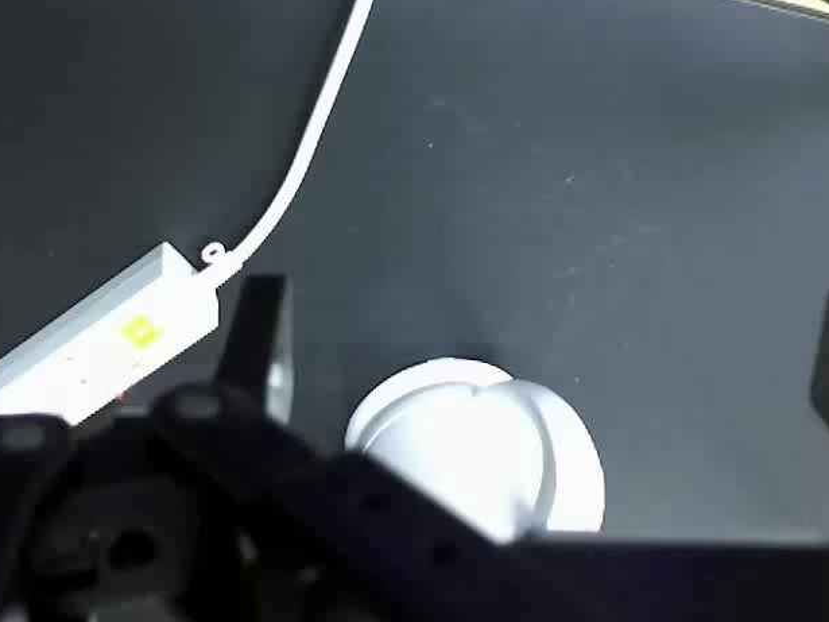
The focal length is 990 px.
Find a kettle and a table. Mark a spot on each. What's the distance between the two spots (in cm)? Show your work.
Kettle: pixel (457, 454), depth ≈ 63.2 cm
Table: pixel (654, 161), depth ≈ 63.9 cm
Gap across the image ≈ 22.7 cm
Depth gap = 63.9 - 63.2 = 0.7 cm
Total distance = sqrt(gap across the image^2 + depth gap^2) = sqrt(22.7^2 + 0.7^2) = 22.7 cm
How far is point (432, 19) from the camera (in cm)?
56.1
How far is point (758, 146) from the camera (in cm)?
64.8
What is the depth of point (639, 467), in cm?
78.5
